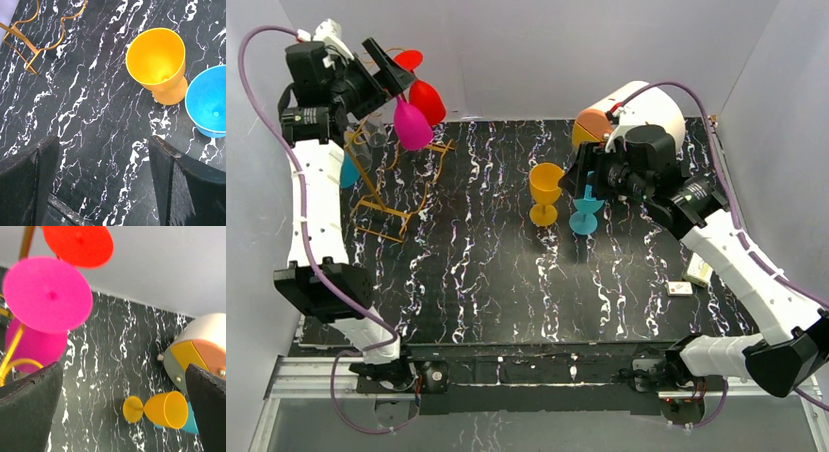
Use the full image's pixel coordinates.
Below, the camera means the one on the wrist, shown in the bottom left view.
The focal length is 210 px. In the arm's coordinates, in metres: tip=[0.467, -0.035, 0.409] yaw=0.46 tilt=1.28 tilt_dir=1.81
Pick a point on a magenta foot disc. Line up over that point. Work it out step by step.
Magenta foot disc: pixel (47, 294)
Spot straight below the gripper: (22, 395)
Offset right in the picture: about -0.049 m, ignoring height (the point only appears right of the landing spot because of the viewpoint)
Offset up in the picture: about 0.066 m
Picture right, in the arm's axes = (cos(yaw), sin(yaw)) = (cos(0.46), sin(0.46)) = (0.896, 0.444)
Picture up, in the arm's axes = (-sin(yaw), cos(yaw)) = (-0.444, 0.896)
Move = offset right * picture right + offset up * picture up = -0.049 * (0.896, 0.444) + 0.066 * (-0.444, 0.896) = (-0.073, 0.037) m
New position = tip + move = (0.467, -0.035) + (-0.073, 0.037) = (0.394, 0.002) m
Distance to move = sqrt((-0.073)^2 + 0.037^2) = 0.082 m
Lined up before moving (within 0.02 m)? 0.082 >= 0.02, so no
